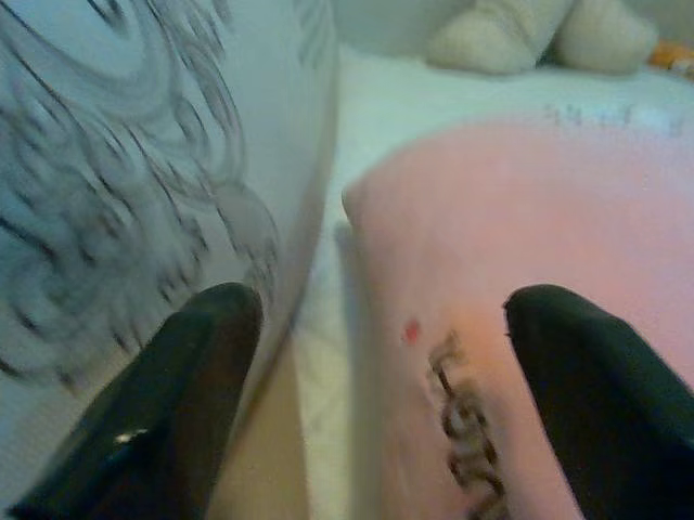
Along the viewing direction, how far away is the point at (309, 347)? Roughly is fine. About 30 centimetres
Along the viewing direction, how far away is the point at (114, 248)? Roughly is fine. About 11 centimetres
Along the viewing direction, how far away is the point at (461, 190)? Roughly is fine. About 22 centimetres
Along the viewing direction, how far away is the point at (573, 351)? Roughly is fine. About 8 centimetres
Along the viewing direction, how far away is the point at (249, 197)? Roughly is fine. About 20 centimetres
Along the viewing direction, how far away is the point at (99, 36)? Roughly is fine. About 12 centimetres
